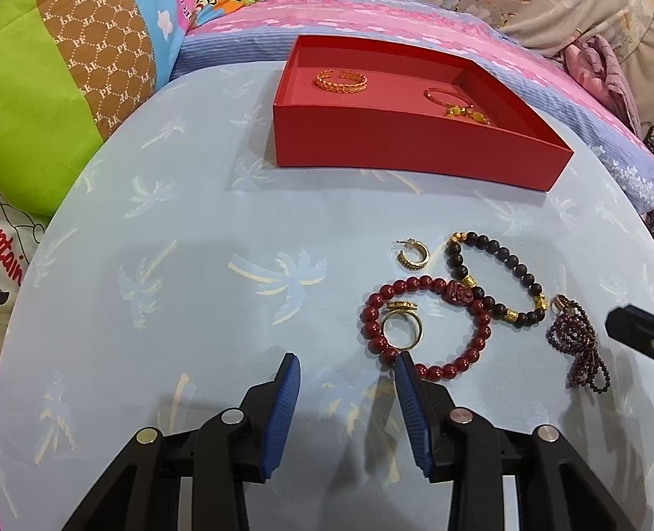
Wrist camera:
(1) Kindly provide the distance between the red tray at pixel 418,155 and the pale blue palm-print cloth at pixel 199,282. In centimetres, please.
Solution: ~16.1 cm
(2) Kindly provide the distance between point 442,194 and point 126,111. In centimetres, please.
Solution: ~35.4 cm
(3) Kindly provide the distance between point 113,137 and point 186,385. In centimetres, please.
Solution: ~27.7 cm
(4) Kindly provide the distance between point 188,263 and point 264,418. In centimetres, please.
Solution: ~10.7 cm
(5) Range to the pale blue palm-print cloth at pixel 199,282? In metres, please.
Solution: ~0.147 m
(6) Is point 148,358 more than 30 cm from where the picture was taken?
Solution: no
